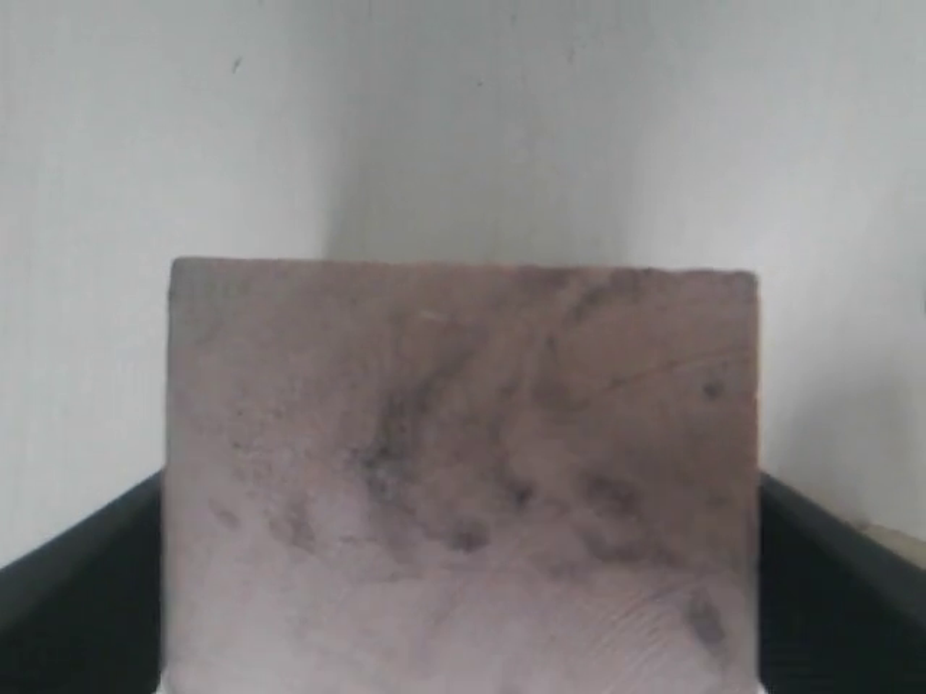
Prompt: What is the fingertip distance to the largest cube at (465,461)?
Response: Something like 3.3 centimeters.

